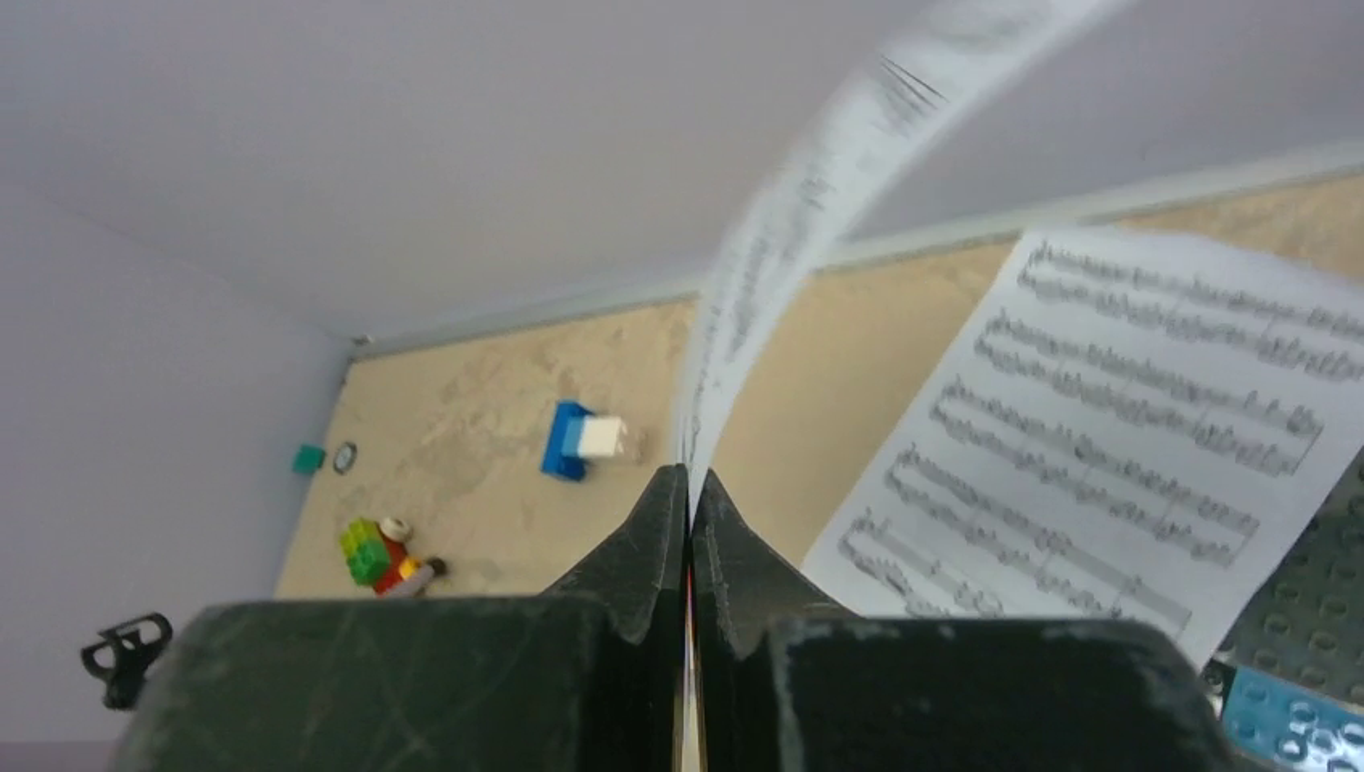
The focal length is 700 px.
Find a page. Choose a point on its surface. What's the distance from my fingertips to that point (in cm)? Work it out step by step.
Where the fingertips would meet: at (686, 519), depth ≈ 14.8 cm
Page: at (1101, 475), depth ≈ 37.7 cm
Ahead = object depth - fingertip depth = 37.7 - 14.8 = 22.9 cm
Right of the fingertips ≈ 22.3 cm
Down from the fingertips ≈ 1.7 cm
Straight-line distance = √(ahead² + right² + down²) = √(22.9² + 22.3² + 1.7²) = 32.0 cm
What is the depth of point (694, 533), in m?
0.104
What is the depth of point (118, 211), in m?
0.698
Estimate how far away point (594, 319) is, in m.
0.669
